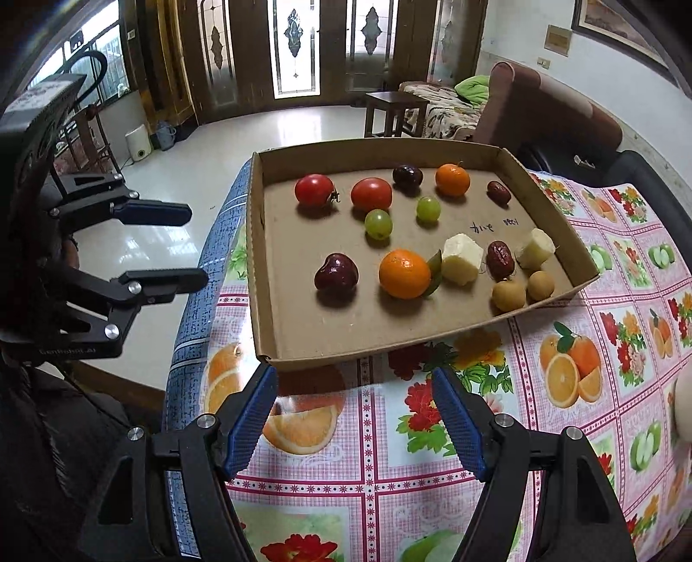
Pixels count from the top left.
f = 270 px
I want to know how far the spot at pixel (336, 114) is from the camera. Measure in cm.
Answer: Around 228.6 cm
I want to know how far the spot at pixel (129, 342) is from the camera. Measure in cm.
Answer: Around 93.0 cm
I want to know how far the spot at pixel (131, 280) is from the camera. Measure in cm.
Answer: Around 9.9 cm
I want to know how far the spot at pixel (492, 208) is from the camera. Measure in cm.
Answer: Around 24.9 cm
